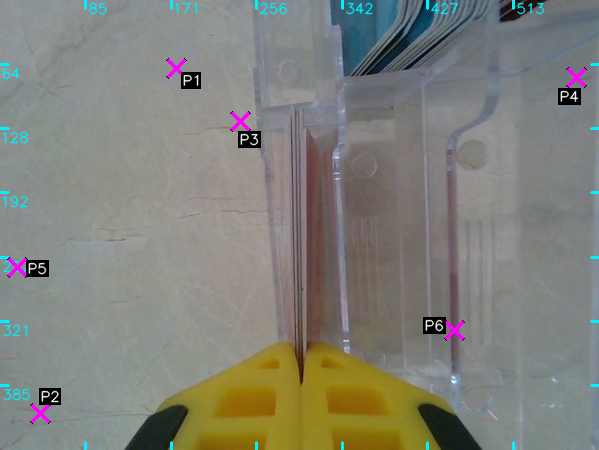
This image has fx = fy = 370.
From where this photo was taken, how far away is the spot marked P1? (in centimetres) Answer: Around 14.2 centimetres
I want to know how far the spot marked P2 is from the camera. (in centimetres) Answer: Around 17.4 centimetres
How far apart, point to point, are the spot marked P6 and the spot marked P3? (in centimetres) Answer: Around 11.3 centimetres
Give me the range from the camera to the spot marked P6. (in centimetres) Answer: Around 13.7 centimetres
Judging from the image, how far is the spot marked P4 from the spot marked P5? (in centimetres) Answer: Around 23.4 centimetres
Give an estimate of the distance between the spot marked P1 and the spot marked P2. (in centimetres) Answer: Around 17.2 centimetres
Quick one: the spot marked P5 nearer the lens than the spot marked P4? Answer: No
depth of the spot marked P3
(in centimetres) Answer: Around 14.0 centimetres
